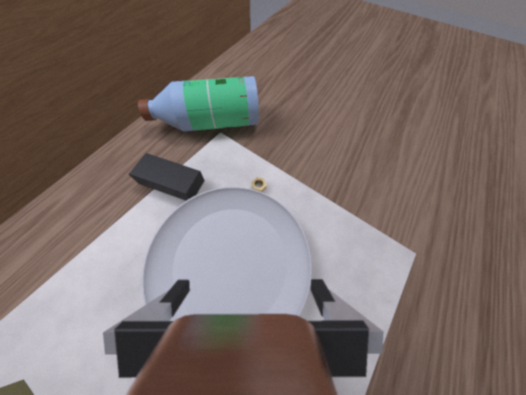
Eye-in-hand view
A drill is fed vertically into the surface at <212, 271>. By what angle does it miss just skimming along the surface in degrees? 90
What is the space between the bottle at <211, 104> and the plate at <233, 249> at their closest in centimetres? 11.1
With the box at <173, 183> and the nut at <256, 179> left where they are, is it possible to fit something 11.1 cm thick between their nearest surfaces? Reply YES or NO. NO.
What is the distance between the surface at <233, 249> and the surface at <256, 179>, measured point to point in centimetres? 9.9
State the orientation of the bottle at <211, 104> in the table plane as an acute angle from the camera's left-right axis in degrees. 9
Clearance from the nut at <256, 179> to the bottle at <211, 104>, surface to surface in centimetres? 9.6
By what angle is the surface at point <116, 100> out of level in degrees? 90
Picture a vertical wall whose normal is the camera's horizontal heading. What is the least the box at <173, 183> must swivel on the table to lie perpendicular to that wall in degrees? 74
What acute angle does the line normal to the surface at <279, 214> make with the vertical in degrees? 35
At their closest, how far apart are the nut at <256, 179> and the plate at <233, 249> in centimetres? 1.0
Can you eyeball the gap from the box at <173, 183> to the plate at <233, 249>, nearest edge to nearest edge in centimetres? 0.5
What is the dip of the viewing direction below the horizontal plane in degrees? 63
